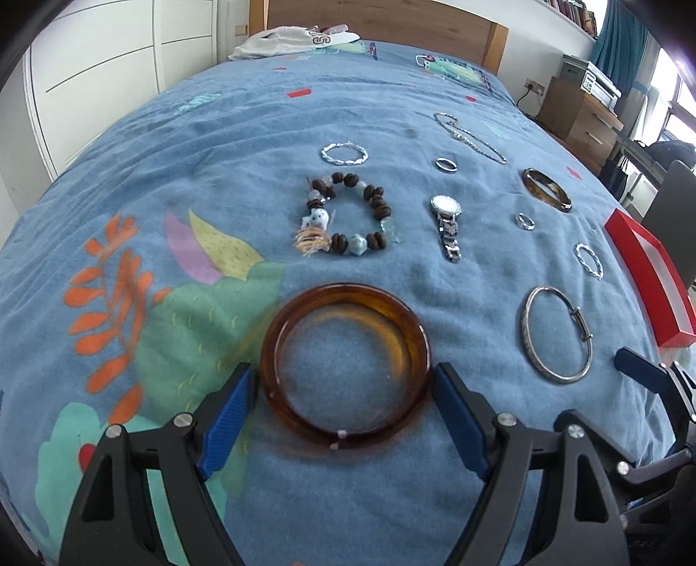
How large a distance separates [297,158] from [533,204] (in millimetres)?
228

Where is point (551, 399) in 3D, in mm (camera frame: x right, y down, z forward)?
(116, 59, 109)

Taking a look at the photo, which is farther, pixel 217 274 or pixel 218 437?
pixel 217 274

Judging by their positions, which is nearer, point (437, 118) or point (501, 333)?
point (501, 333)

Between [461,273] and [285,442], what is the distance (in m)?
0.131

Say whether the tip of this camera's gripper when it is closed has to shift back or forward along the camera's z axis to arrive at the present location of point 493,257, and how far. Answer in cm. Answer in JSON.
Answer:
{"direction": "forward", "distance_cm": 3.1}

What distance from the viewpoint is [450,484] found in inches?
3.44

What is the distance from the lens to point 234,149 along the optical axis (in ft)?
0.649

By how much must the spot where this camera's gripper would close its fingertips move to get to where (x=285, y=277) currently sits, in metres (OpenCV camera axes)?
(-0.030, -0.043, 0.003)

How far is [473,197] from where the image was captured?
19.5cm

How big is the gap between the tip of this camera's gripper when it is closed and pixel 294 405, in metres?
0.037

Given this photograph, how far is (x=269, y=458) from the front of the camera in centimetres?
8.9

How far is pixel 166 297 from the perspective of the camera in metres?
0.120

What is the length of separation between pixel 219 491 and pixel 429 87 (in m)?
0.801

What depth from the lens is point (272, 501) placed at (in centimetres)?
7.9

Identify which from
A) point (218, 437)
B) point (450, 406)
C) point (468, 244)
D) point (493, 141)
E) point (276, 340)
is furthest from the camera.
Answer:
point (493, 141)

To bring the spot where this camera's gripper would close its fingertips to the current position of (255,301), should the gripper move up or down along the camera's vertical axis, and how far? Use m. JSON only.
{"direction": "up", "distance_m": 0.031}

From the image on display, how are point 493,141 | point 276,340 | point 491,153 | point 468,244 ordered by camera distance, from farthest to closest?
point 493,141 → point 491,153 → point 468,244 → point 276,340

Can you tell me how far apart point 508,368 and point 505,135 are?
0.450 m

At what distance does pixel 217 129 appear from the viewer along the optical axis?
0.226m

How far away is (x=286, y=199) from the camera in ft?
0.548

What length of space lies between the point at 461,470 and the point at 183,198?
23.6 cm

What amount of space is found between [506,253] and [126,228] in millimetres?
277

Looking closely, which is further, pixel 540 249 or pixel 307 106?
pixel 307 106

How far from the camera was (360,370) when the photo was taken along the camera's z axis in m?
0.113

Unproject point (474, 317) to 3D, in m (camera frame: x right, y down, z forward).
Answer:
(0.071, 0.013, 0.134)

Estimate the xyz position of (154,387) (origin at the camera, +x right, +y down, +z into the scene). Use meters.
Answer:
(-0.091, 0.045, 0.098)
